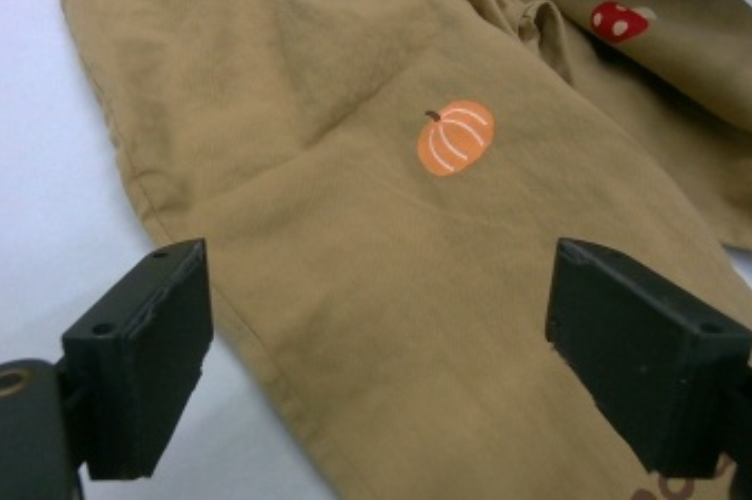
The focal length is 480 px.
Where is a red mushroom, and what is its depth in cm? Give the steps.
Pixel: (619, 23)
Endpoints: (593, 17), (643, 28)
Span in the image = sqrt((643 - 593)^2 + (28 - 17)^2) = 51 px
Actual span ≈ 2.1 cm
Distance from the camera = focal length * actual span / span in the image = 480 * 2.1 / 51 = 19.8 cm
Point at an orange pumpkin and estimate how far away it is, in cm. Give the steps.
Pixel: (454, 138)
Endpoints: (419, 137), (492, 137)
Span in the image = 492 - 419 = 73 px
Actual span ≈ 2.6 cm
Distance from the camera = focal length * actual span / span in the image = 480 * 2.6 / 73 = 17.1 cm
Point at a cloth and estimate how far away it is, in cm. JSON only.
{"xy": [390, 123], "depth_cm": 18.6}
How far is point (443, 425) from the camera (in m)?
0.14
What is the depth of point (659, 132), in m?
0.21
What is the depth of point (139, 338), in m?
0.07
